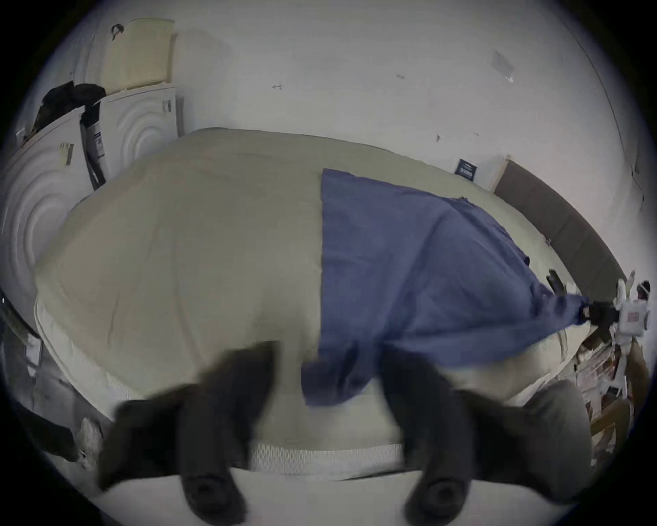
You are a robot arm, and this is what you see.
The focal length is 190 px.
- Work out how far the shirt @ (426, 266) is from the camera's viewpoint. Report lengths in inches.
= 10.8
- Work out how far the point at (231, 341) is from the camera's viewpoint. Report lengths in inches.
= 6.1
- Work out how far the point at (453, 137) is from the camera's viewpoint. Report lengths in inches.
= 35.3
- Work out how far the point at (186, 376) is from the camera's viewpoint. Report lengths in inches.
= 4.8
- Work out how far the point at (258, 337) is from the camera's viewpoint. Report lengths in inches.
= 6.4
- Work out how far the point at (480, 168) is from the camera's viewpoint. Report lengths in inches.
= 39.9
